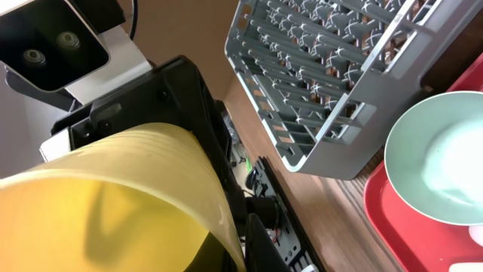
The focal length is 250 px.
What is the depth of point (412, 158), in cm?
27.3
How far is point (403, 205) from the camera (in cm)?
29.3
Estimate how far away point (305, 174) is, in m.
0.465
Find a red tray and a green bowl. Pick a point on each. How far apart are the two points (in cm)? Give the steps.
Red tray: at (430, 245), depth ≈ 26.2 cm
Green bowl: at (433, 154), depth ≈ 26.8 cm
Gap across the image ≈ 9.8 cm
Depth gap = 26.8 - 26.2 = 0.6 cm
Straight-line distance = √(gap across the image² + depth gap²) = √(9.8² + 0.6²) = 9.8 cm
